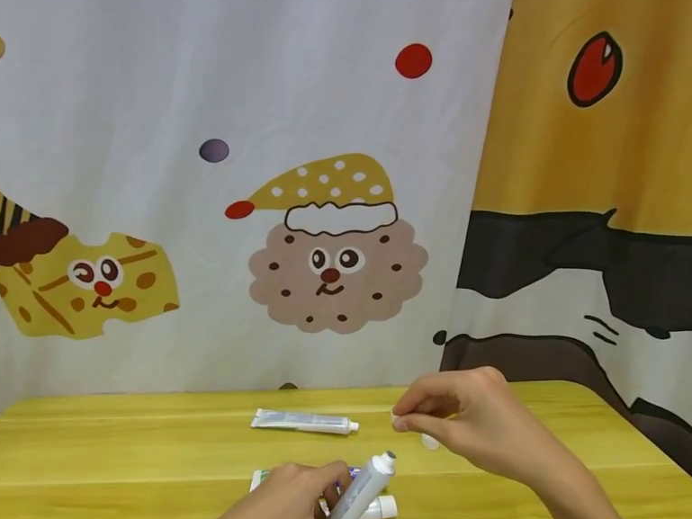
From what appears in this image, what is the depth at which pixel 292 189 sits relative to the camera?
567 mm

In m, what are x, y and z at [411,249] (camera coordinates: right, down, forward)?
(0.096, -0.016, 0.638)

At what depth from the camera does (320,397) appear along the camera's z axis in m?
0.705

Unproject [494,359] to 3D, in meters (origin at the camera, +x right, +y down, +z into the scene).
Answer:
(0.255, 0.193, 0.753)

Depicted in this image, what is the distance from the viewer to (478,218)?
652 mm

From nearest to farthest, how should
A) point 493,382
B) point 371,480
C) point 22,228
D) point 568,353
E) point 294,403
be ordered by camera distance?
1. point 493,382
2. point 371,480
3. point 22,228
4. point 294,403
5. point 568,353

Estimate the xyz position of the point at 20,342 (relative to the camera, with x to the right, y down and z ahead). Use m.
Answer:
(-0.513, 0.143, 0.606)

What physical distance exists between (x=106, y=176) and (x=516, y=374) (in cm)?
72.9

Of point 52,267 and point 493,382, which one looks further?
point 52,267

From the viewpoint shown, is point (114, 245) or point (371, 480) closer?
point (371, 480)

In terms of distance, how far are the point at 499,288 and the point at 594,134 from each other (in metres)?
0.266

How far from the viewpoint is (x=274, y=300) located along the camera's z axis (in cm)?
63.5

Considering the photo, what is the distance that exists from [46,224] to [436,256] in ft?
1.825

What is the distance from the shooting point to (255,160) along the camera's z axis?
0.547 metres

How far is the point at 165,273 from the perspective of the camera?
0.599m

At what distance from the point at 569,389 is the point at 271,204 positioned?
0.594 metres

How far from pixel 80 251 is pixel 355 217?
0.395 metres

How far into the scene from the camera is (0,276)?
56.2 cm

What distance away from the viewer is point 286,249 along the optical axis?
60.1 centimetres

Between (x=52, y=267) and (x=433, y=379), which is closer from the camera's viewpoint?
(x=433, y=379)

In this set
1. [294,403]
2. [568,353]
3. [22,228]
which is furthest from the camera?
[568,353]

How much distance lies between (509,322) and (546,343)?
78 mm

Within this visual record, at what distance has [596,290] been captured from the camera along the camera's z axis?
0.743 metres
